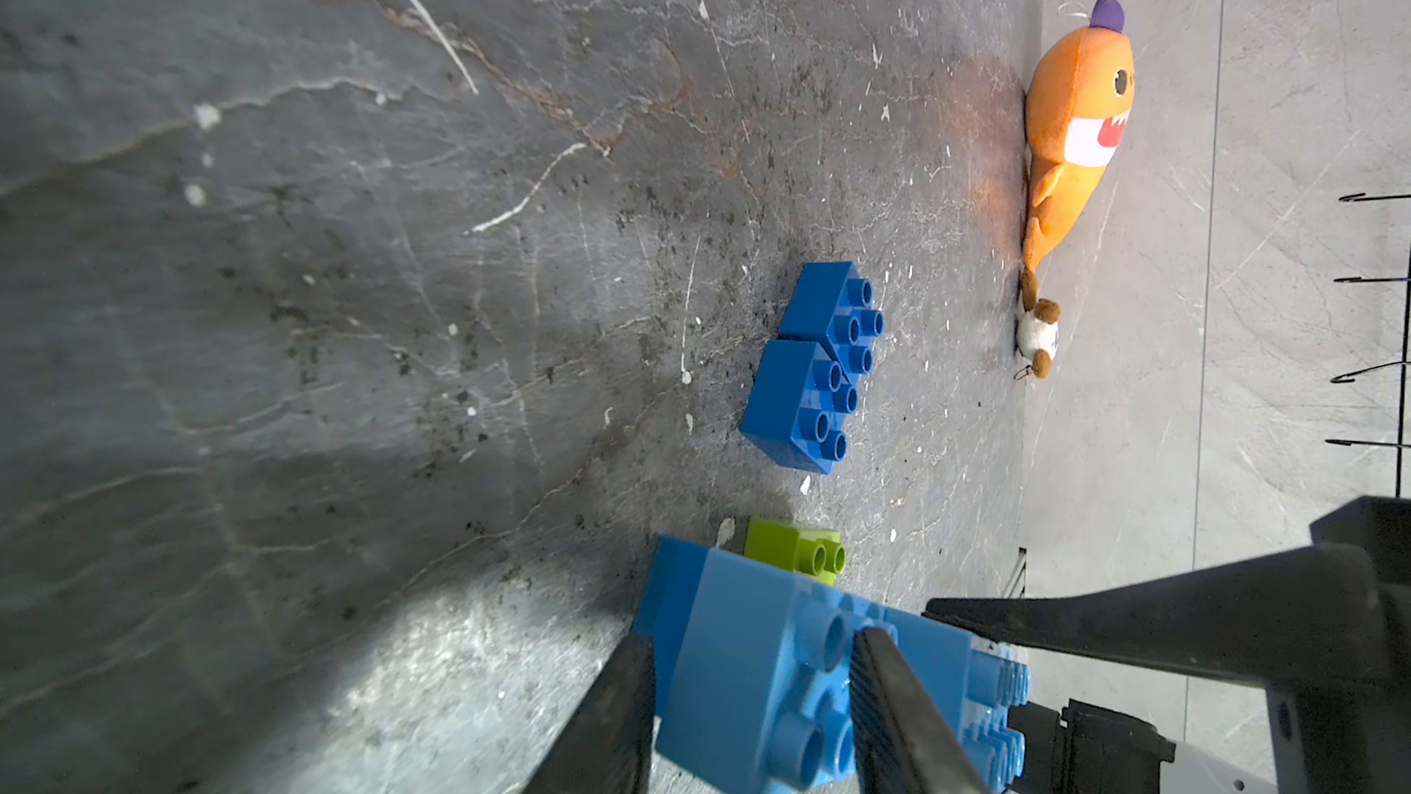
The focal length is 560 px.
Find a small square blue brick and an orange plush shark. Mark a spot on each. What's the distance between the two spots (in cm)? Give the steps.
Small square blue brick: pixel (829, 315), depth ~ 18.4 cm
Orange plush shark: pixel (1084, 82), depth ~ 51.9 cm
Gap in the image plane ~ 36.2 cm
Depth gap = 51.9 - 18.4 = 33.5 cm
Straight-line distance = sqrt(gap in the image plane**2 + depth gap**2) = sqrt(36.2**2 + 33.5**2) = 49.3 cm
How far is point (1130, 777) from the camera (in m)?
0.374
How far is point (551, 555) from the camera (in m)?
0.118
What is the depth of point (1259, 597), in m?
0.096
